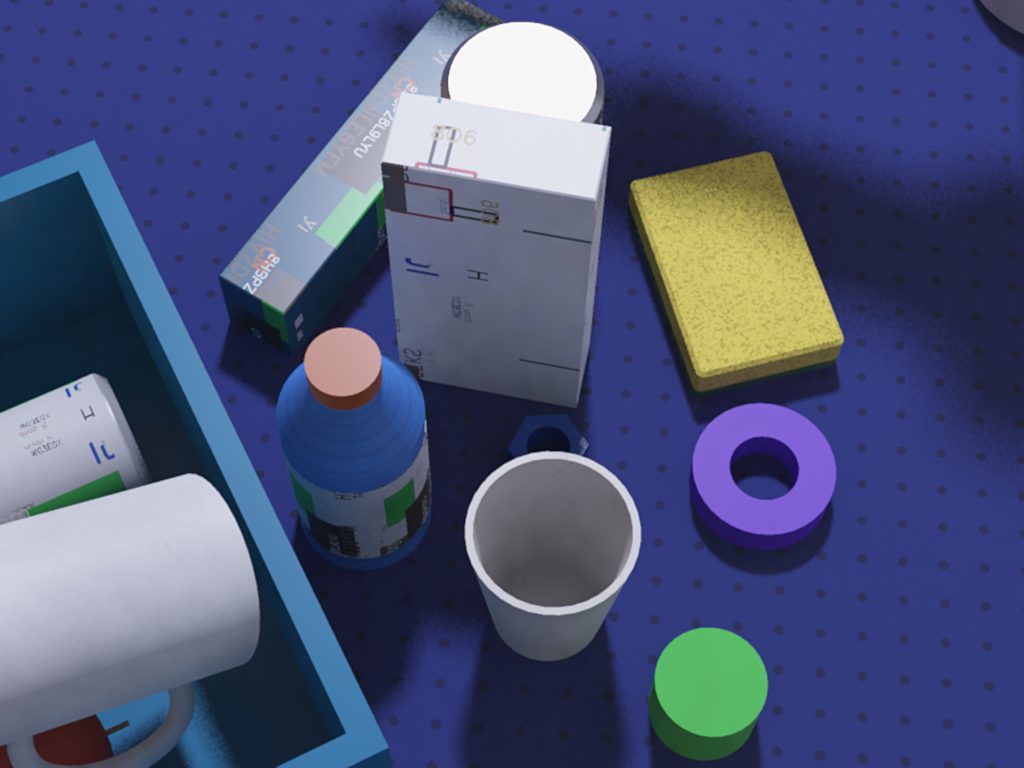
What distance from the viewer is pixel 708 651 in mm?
795

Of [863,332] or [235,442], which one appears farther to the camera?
[863,332]

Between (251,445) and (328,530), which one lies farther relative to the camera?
(251,445)

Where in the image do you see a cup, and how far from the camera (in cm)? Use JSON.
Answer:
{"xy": [551, 550], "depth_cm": 84.2}

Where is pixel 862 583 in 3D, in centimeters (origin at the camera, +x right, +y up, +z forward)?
(15.9, -9.1, 84.9)

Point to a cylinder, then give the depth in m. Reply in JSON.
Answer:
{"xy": [707, 693], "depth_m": 0.787}

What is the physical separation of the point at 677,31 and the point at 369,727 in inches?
17.76

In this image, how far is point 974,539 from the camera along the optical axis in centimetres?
85.9

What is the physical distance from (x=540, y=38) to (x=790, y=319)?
0.579 feet

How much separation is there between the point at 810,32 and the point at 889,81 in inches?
1.97

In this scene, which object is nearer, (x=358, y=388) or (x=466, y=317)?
(x=358, y=388)

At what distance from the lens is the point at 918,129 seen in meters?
0.960

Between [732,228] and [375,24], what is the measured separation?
228 mm

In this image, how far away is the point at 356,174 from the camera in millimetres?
892

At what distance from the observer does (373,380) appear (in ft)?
2.385

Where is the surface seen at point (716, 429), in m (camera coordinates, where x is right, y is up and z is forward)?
(0.094, -0.021, 0.862)

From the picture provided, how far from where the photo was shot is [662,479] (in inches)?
34.30

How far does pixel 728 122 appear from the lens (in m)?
0.961

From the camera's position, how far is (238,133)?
955mm
